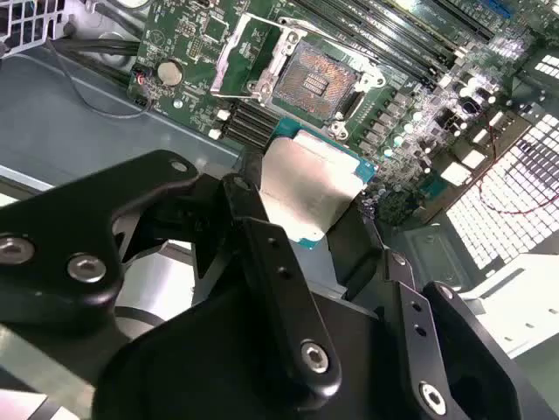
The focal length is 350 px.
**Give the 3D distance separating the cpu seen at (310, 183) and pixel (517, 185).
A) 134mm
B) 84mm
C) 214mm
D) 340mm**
C)

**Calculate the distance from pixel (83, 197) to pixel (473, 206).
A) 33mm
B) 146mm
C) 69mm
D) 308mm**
D)

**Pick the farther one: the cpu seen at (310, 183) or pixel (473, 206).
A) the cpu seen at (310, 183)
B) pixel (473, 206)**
B)

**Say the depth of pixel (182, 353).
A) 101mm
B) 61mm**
B)

